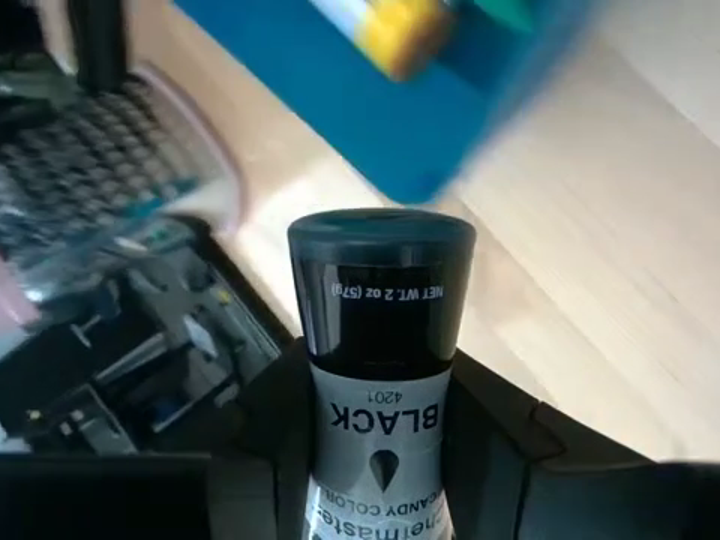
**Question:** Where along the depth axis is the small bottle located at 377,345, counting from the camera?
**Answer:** 8 centimetres.

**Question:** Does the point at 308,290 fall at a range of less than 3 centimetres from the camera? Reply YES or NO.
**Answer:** NO.

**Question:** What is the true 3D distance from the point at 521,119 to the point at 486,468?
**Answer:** 17 centimetres.

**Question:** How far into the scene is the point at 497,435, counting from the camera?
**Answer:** 7 centimetres.

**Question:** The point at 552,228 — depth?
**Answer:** 22 centimetres.

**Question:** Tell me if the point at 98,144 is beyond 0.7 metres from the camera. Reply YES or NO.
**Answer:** NO.

